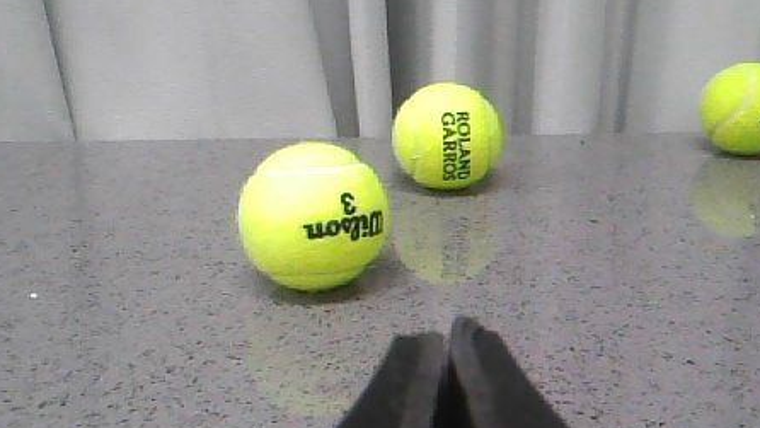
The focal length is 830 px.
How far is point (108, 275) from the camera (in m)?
0.41
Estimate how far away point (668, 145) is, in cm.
62.8
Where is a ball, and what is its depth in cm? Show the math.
Location: (312, 205)
Edges: (255, 169), (369, 262)
Span in pixels = √((369 - 255)² + (262 - 169)²) = 147 px
Actual span ≈ 6.5 cm
Distance = focal length × actual span / span in pixels = 830 × 6.5 / 147 = 36.7 cm
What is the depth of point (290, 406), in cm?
29.9
